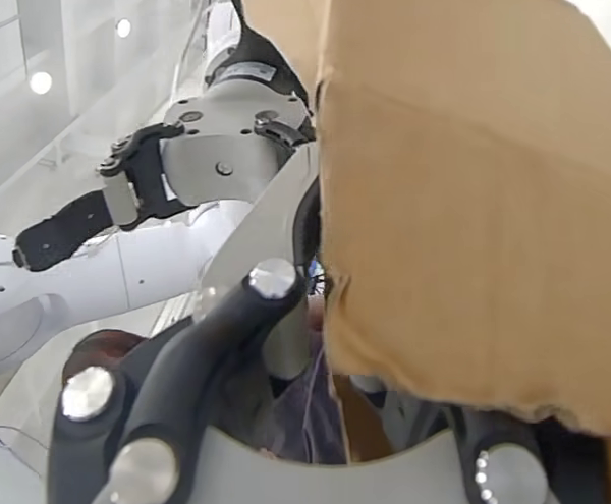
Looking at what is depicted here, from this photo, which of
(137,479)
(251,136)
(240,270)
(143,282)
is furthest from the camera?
(143,282)

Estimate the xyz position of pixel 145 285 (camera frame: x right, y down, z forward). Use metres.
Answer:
(-0.164, 0.030, 0.528)

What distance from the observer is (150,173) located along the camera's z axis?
0.226 metres

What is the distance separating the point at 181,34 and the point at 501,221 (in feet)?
23.434

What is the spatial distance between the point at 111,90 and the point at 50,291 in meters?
5.746

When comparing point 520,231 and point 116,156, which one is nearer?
point 520,231

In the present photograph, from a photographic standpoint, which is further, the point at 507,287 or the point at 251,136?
the point at 251,136

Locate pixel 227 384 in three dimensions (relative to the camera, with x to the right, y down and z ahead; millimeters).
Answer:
(-12, 19, 78)

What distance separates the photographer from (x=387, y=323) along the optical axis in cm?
7.1

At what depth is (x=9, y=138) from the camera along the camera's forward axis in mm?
4653

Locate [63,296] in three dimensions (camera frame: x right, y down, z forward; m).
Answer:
(-0.244, 0.041, 0.525)

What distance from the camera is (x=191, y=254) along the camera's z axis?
52.1cm

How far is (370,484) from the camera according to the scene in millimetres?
65

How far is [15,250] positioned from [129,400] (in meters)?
0.146

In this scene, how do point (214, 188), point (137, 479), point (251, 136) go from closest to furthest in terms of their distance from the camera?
1. point (137, 479)
2. point (251, 136)
3. point (214, 188)

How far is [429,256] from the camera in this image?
74mm

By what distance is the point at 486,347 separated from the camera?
0.071m

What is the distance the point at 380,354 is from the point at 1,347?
0.559 m

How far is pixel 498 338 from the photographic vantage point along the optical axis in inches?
2.81

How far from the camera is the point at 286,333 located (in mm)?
88

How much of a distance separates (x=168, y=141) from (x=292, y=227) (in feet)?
0.468

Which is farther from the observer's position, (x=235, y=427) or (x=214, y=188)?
(x=214, y=188)
